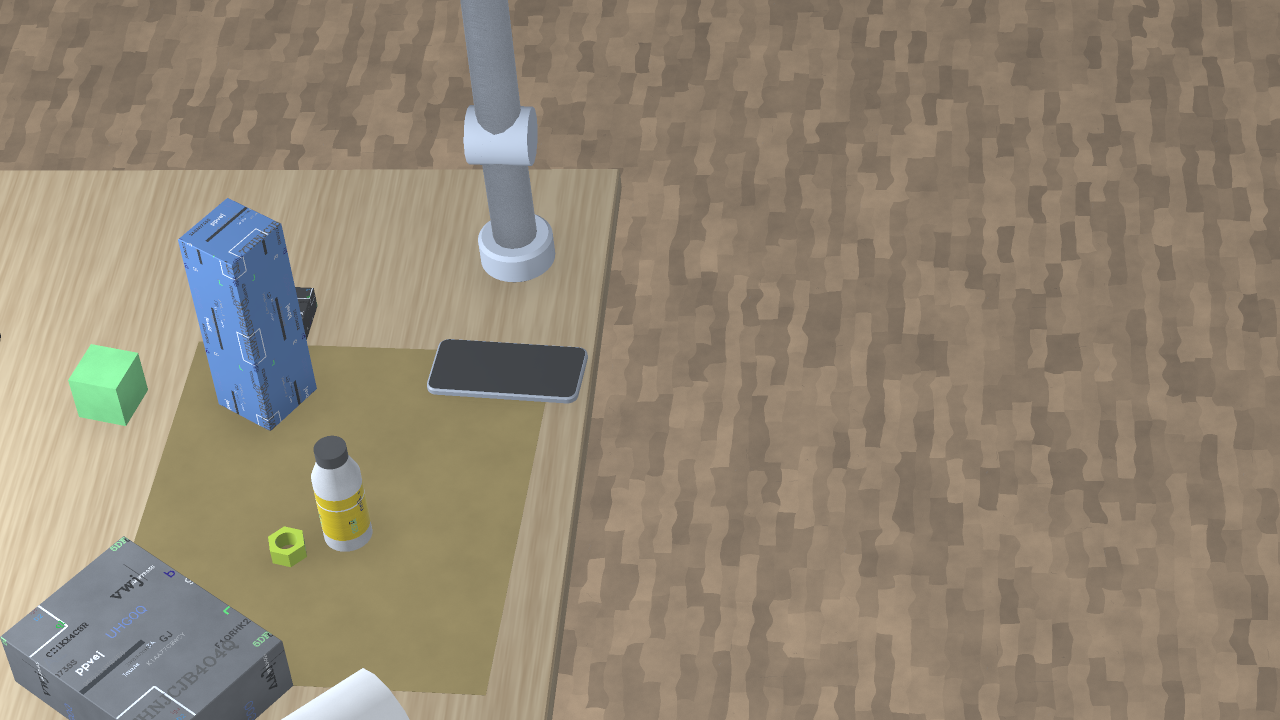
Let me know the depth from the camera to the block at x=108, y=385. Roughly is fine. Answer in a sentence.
It's about 2.9 m away.

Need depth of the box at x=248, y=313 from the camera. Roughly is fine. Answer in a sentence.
I'd say 2.8 m.

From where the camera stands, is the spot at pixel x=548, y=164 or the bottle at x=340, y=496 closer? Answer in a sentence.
Pretty sure it's the bottle at x=340, y=496.

